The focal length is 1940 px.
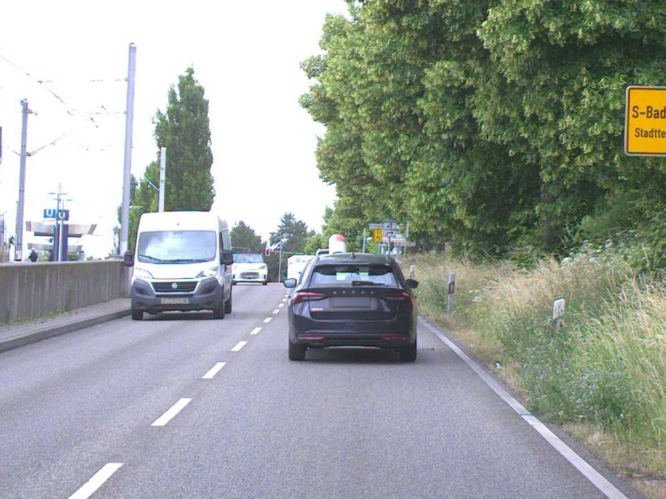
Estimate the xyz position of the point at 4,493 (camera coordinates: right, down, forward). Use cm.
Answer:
(-206, 152, 1221)

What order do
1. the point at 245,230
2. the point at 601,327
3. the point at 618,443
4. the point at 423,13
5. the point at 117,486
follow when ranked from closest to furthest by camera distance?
the point at 117,486 → the point at 618,443 → the point at 601,327 → the point at 423,13 → the point at 245,230

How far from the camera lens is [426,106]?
38.4m

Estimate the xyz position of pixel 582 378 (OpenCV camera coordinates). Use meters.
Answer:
(2.37, 1.21, 18.39)

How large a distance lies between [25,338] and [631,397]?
15012mm

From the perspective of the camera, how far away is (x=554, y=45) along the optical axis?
22.2m

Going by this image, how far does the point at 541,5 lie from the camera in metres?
22.0

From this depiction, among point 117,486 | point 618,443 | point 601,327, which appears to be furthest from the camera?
point 601,327

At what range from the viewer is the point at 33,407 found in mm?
18955

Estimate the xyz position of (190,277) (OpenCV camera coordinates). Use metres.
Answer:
(-3.20, 0.63, 43.61)

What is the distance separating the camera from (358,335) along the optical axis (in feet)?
82.3

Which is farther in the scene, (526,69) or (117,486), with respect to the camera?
(526,69)

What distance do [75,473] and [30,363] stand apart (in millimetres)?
12864

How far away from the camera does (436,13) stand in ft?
77.6

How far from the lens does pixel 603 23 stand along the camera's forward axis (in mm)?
21854

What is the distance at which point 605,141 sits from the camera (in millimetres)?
22339

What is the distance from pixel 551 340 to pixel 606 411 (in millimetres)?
5505

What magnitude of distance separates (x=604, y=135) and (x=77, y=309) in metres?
20.7

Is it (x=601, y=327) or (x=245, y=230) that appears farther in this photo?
(x=245, y=230)

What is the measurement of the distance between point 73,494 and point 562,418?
666 cm

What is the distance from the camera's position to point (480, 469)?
13.8 metres

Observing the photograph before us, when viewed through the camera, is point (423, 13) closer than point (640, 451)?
No

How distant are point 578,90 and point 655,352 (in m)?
5.67
